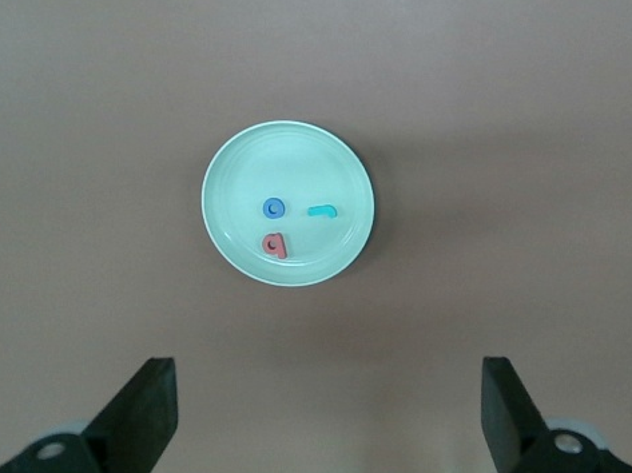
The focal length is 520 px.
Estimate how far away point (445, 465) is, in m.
0.70
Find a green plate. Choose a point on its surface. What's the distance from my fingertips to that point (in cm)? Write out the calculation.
Where the fingertips would meet: at (331, 368), depth ~ 16.4 cm
Green plate: at (286, 190), depth ~ 60.9 cm
Forward = object depth - fingertip depth = 60.9 - 16.4 = 44.5 cm
Right of the fingertips ~ -8.0 cm
Down from the fingertips ~ -4.2 cm
Distance = sqrt(forward**2 + right**2 + down**2) = sqrt(44.5**2 + (-8.0)**2 + (-4.2)**2) = 45.4 cm
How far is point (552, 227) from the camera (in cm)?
61.4
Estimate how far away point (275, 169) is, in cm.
60.3
